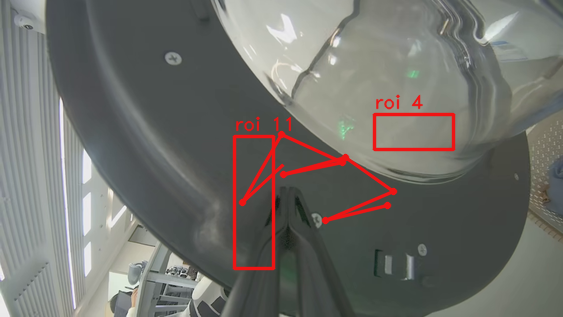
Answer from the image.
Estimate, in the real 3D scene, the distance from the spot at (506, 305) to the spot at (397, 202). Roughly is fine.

about 48 cm

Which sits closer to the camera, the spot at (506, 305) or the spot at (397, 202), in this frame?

the spot at (397, 202)

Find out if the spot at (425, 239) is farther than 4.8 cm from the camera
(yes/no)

yes

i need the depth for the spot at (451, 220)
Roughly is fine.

about 12 cm

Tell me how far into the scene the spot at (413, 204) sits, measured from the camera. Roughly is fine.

about 12 cm

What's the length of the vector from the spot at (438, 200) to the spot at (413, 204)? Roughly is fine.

about 2 cm

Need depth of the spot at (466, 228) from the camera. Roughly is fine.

about 12 cm

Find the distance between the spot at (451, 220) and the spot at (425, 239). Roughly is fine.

about 2 cm

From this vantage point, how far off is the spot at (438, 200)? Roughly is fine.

about 13 cm

